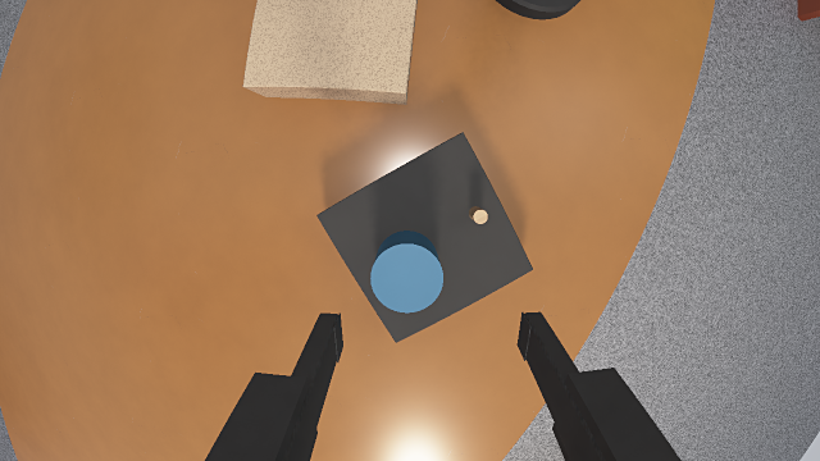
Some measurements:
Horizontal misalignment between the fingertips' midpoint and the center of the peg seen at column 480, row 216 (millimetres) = 60
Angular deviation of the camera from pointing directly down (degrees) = 10
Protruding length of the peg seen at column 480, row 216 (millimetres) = 18
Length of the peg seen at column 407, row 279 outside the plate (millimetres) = 41
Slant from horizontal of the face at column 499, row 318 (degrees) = 0
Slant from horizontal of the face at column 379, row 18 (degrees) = 0
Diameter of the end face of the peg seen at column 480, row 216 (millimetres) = 9
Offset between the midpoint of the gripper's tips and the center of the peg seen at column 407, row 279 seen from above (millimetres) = 21
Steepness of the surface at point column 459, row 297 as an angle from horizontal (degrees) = 0
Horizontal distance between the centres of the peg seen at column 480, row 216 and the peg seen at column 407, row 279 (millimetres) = 56
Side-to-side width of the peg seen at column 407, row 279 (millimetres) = 42
